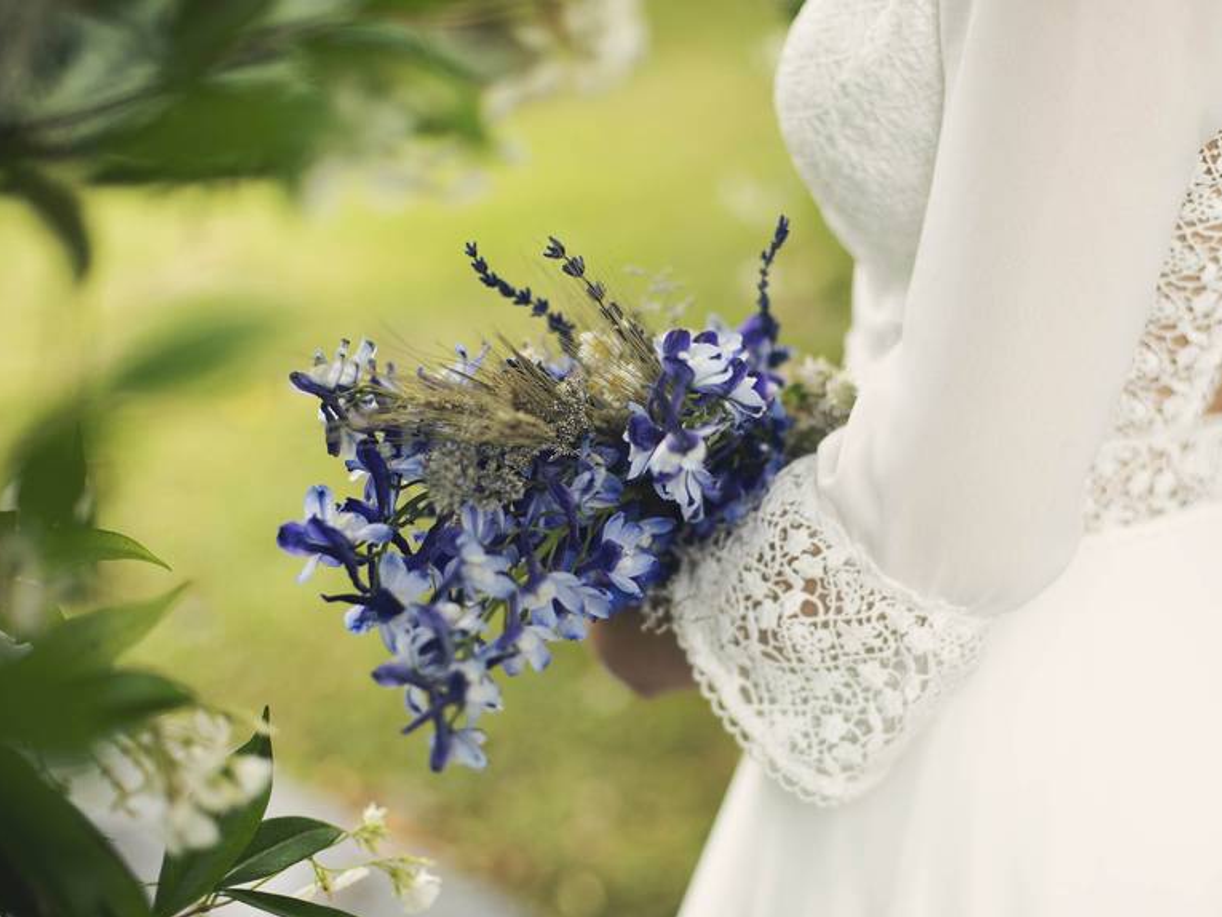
the point at (876,85) depth value: 993mm.
distance camera to the bridal bouquet: 905mm.
which farther the point at (991,797) vs the point at (181,812): The point at (991,797).
